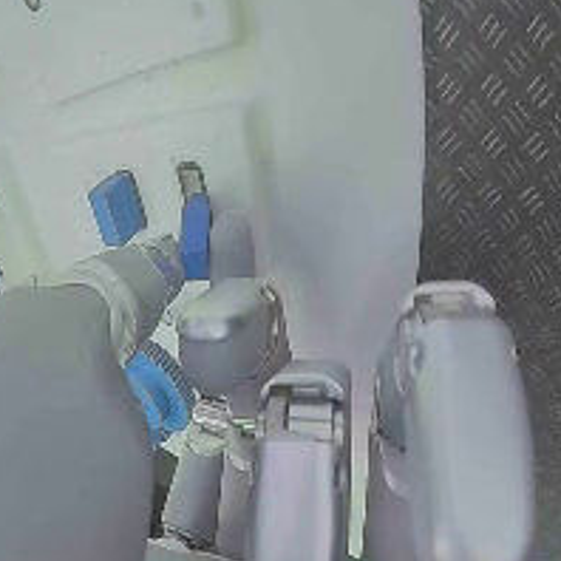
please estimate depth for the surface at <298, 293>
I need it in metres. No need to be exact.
About 0.15 meters
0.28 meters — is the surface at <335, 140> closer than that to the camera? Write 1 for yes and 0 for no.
1
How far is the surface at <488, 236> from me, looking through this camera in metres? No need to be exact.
About 0.12 meters
